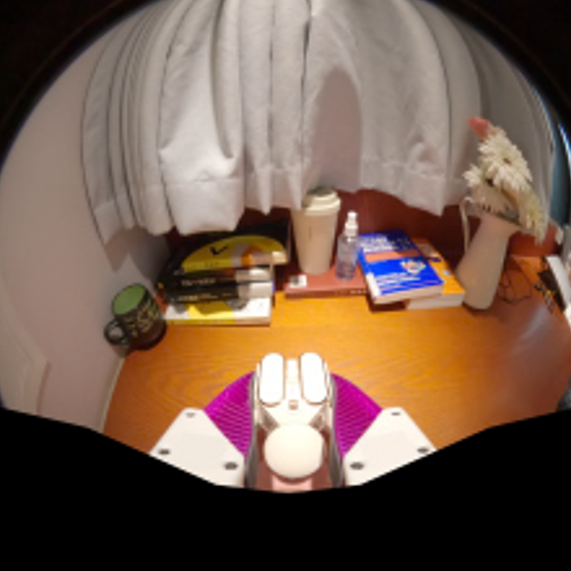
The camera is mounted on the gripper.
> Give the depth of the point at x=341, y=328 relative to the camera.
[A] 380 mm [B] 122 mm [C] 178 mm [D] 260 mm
[A]
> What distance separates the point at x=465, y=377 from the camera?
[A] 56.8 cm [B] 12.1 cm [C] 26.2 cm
[C]
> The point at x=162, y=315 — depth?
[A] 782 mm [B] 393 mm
[B]
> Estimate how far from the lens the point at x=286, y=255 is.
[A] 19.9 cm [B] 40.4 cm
[B]
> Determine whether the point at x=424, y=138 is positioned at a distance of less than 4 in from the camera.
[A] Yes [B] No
[B]
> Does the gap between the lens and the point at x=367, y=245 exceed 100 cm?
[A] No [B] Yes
[A]
